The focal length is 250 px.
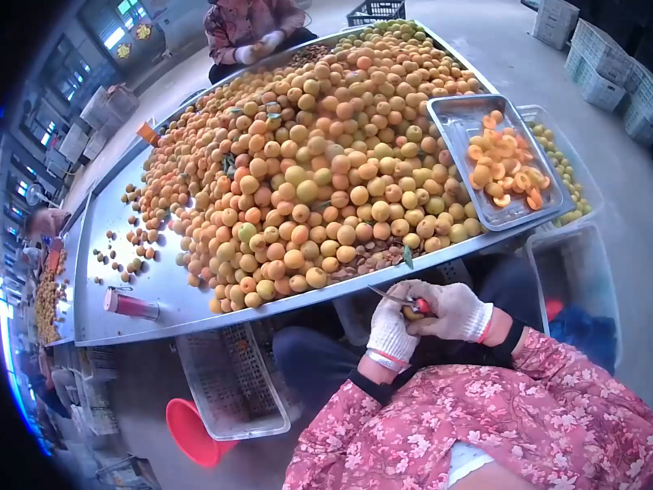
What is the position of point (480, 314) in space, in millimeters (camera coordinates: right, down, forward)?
(213, 102, 297)

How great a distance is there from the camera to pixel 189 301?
65.5 cm

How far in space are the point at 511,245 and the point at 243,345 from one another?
1199mm

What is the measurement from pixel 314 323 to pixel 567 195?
2.361 ft

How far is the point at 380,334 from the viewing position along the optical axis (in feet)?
1.085

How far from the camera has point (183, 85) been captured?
2123 millimetres

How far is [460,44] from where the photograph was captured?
1188 mm

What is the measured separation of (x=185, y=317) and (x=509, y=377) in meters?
0.756

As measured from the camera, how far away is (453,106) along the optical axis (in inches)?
19.70

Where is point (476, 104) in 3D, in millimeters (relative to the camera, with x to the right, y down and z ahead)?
(374, -367, 486)

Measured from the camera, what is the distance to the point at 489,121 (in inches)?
18.66

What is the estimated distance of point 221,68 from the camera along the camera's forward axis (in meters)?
0.951

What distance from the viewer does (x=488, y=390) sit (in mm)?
213

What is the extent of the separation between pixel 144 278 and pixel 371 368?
83.3 centimetres

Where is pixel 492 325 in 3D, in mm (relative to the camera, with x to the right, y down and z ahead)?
(228, 118, 283)

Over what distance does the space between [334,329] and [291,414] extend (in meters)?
0.340

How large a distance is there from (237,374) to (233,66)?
1399 mm

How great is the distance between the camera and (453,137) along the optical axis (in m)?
0.488
